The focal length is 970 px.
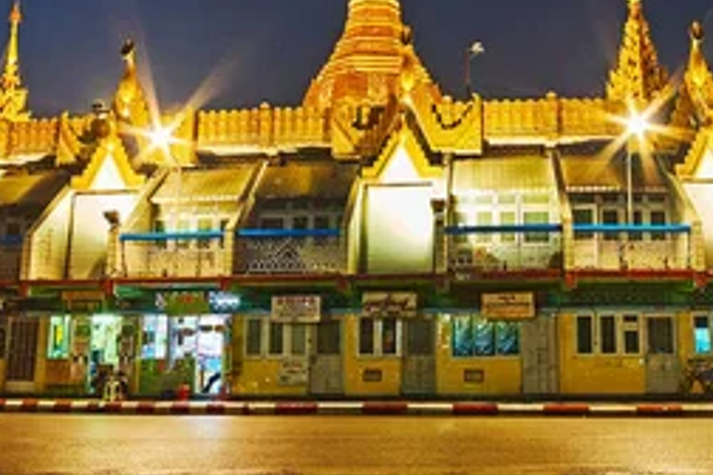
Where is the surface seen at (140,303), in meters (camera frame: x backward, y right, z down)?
(-29.60, -6.31, 1.88)

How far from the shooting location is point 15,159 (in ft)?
122

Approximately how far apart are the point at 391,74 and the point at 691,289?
17.5m

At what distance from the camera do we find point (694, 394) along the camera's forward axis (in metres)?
25.6

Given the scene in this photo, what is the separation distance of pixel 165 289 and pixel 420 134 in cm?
894

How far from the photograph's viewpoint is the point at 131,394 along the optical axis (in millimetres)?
29260

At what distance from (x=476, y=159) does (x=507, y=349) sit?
6.97 metres

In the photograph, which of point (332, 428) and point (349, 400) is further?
point (349, 400)

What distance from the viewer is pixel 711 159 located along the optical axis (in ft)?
93.9

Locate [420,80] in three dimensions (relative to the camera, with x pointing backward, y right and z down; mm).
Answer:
(-32294, 2175, -5325)

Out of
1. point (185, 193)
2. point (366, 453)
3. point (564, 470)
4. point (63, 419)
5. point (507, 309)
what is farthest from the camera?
point (185, 193)

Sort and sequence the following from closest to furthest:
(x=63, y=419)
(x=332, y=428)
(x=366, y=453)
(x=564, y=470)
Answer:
(x=564, y=470) → (x=366, y=453) → (x=332, y=428) → (x=63, y=419)

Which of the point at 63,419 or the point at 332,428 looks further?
the point at 63,419

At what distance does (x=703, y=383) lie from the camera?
25.6m

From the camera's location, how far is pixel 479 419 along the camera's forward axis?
19830 mm

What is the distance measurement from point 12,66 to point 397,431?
44.7m

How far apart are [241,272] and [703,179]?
551 inches

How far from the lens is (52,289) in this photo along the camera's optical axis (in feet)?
95.8

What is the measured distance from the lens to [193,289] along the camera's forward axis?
28522 mm

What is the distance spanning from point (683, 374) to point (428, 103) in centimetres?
1193

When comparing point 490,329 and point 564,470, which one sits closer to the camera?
point 564,470

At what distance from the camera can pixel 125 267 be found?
28.2 m

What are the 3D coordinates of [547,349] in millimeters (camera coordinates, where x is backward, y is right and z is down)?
(-27011, 5363, 3090)
